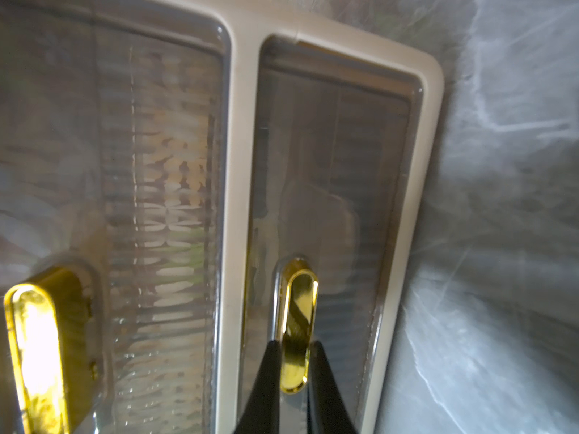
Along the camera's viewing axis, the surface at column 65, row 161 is 7.4 cm out.
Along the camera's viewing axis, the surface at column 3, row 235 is 7.4 cm out.
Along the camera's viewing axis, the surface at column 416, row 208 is 11.2 cm out.
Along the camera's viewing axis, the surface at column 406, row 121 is 9.9 cm out.
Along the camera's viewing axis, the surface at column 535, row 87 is 7.7 cm out.
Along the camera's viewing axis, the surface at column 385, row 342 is 12.4 cm out.
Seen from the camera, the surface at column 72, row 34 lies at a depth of 6.7 cm.
